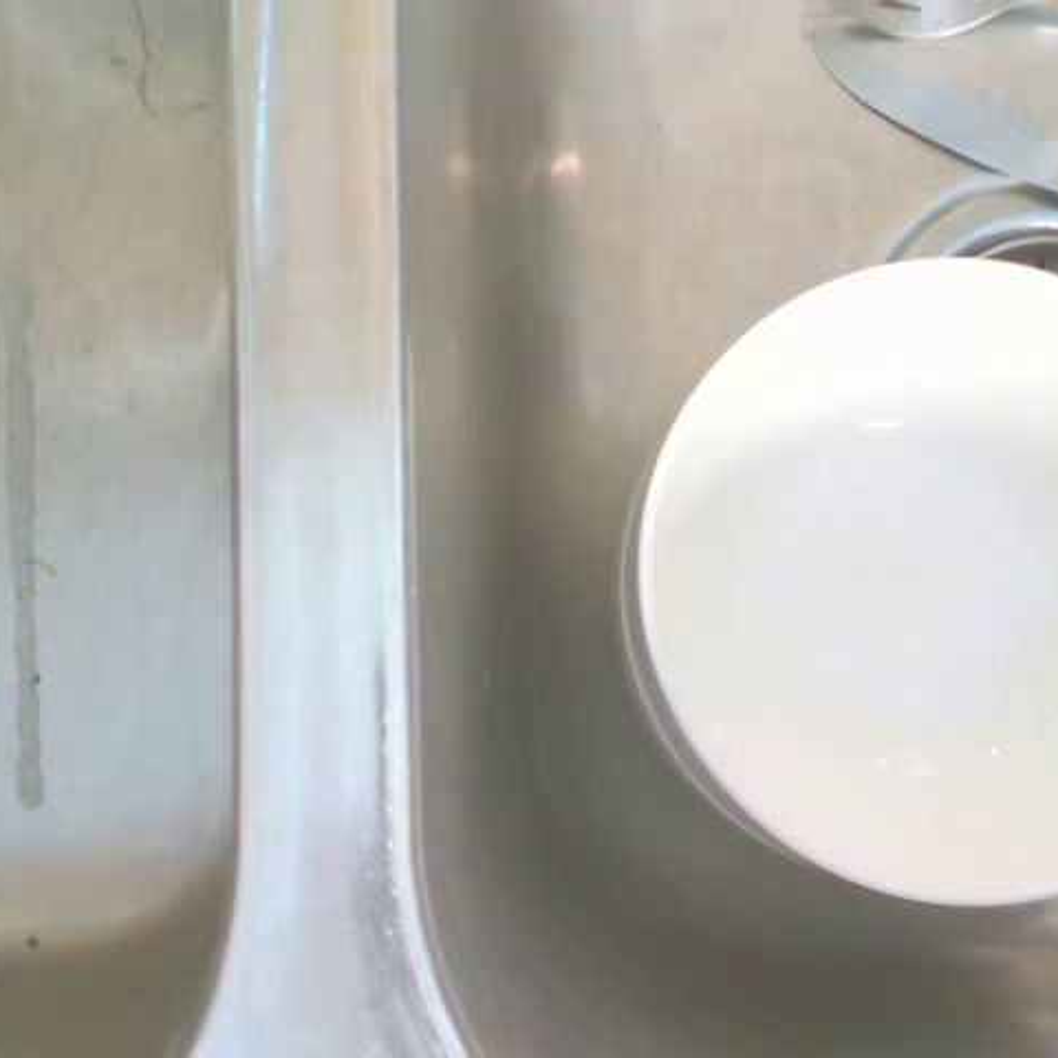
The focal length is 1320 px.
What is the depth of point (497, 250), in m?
0.396
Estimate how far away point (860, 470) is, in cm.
31.3
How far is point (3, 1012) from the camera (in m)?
0.381
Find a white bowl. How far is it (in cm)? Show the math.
Pixel: (948, 578)
Opposite edges: (941, 258), (941, 902)
Size in the image = 902 - 258 = 644 px
True size ≈ 14.3 cm
Distance = focal length · true size / size in the image = 1320 · 14.3 / 644 = 29.3 cm
